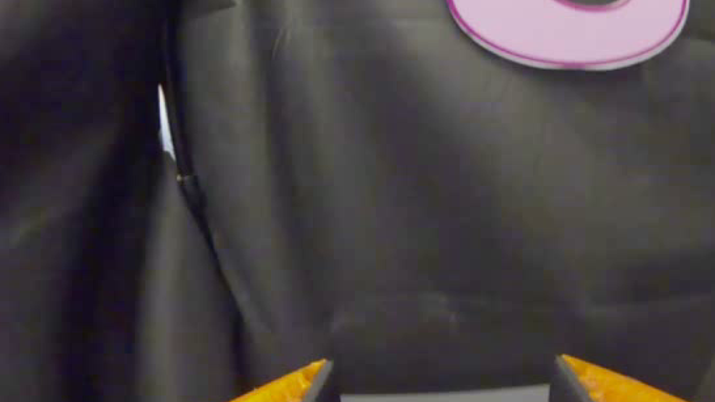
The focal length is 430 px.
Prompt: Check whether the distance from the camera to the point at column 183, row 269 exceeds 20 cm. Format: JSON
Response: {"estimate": true}

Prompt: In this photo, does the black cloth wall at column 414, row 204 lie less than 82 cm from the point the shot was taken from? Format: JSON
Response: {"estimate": true}

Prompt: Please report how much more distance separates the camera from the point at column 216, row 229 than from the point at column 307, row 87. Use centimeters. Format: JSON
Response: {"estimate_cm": 6.0}

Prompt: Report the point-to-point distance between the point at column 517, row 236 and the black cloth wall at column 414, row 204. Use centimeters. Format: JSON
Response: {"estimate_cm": 10.5}

